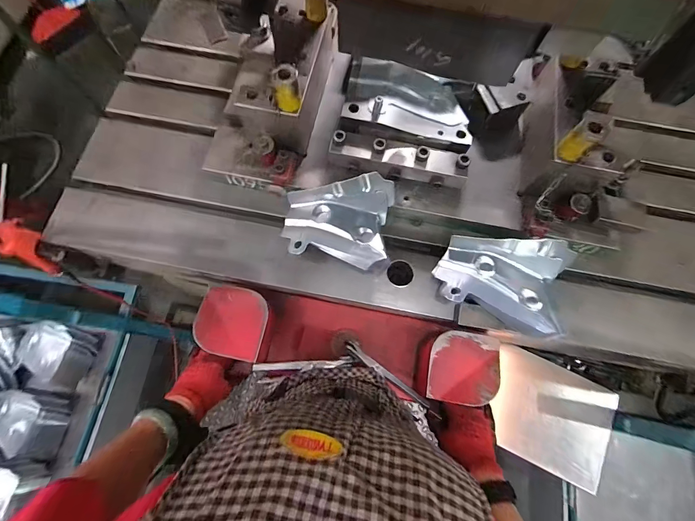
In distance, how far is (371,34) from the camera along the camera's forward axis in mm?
396

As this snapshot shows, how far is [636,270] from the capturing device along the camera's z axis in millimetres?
716

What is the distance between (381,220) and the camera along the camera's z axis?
58.3cm

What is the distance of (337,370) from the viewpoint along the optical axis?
1.592 ft

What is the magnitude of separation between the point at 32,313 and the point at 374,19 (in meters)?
1.02

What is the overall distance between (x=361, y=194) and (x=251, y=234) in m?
0.24

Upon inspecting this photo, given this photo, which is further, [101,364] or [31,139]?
[31,139]

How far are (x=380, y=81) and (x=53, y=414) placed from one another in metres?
1.04

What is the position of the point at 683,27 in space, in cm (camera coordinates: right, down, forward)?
(40.0, -27.7, 37.5)

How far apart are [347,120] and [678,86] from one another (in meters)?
0.45

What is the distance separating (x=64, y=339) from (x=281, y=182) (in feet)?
2.20

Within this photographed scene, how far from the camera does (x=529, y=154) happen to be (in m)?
0.62

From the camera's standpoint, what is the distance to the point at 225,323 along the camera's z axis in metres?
0.53

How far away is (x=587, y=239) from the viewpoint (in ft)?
1.88

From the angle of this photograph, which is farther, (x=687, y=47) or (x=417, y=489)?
(x=687, y=47)

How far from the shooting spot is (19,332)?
792mm

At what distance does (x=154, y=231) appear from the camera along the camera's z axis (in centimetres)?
64.5

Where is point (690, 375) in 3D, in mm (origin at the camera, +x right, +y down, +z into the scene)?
(708, 238, 650)

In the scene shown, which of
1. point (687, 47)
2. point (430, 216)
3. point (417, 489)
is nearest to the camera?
point (417, 489)

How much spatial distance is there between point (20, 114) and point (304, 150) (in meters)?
1.96

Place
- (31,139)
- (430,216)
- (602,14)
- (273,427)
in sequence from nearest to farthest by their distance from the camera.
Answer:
(273,427) → (602,14) → (430,216) → (31,139)

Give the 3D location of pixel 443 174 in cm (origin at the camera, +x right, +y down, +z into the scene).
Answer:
(17.5, -15.7, 57.6)
